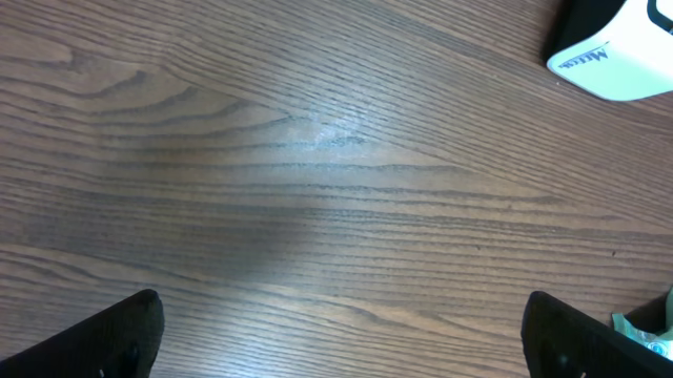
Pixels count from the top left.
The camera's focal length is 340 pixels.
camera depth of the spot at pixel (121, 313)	76 mm
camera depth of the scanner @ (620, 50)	225 mm
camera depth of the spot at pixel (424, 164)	261 mm
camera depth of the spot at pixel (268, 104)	229 mm
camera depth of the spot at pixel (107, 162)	211 mm
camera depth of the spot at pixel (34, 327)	213 mm
